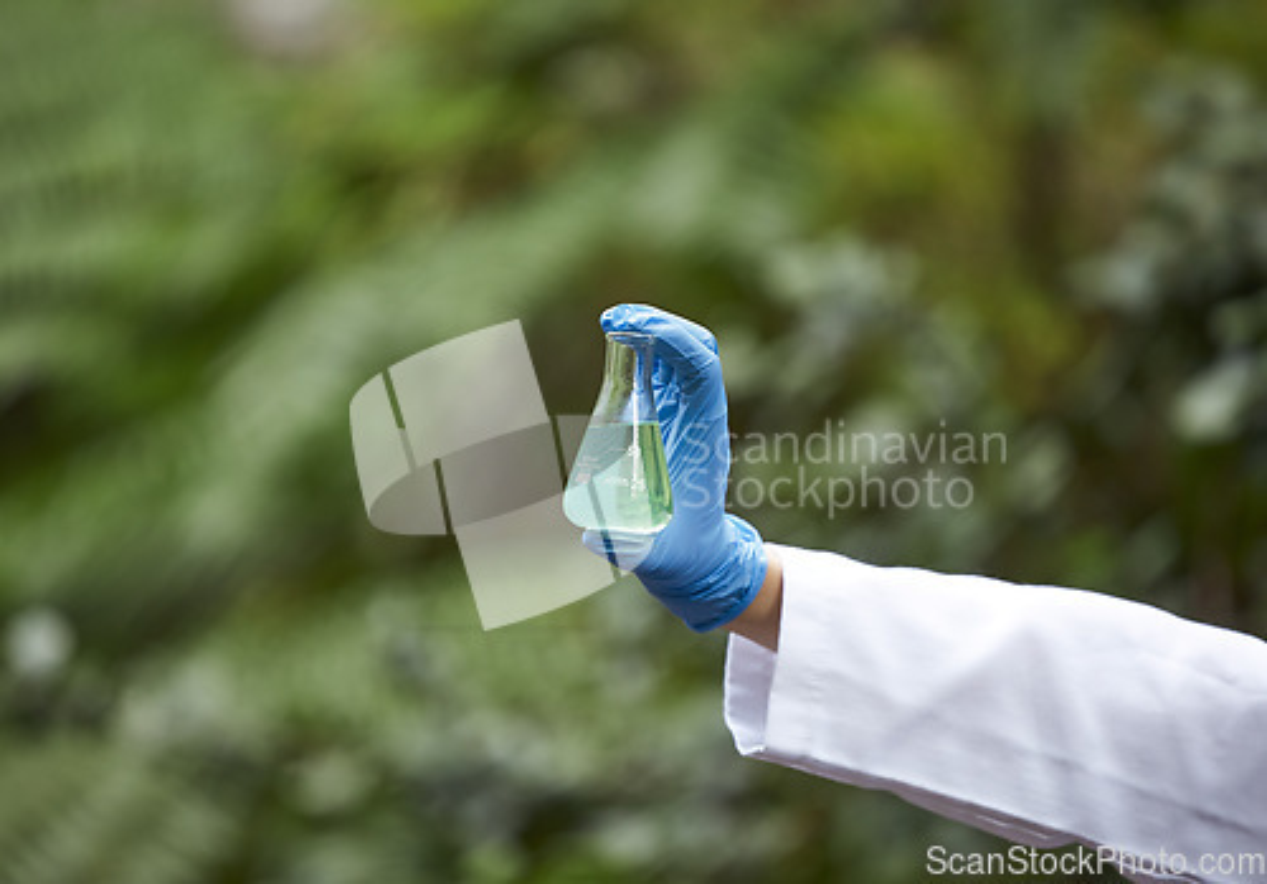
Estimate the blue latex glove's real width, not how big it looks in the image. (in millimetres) 85 millimeters
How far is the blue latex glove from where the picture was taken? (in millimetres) 1032 millimeters
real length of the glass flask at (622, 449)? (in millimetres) 106 millimeters
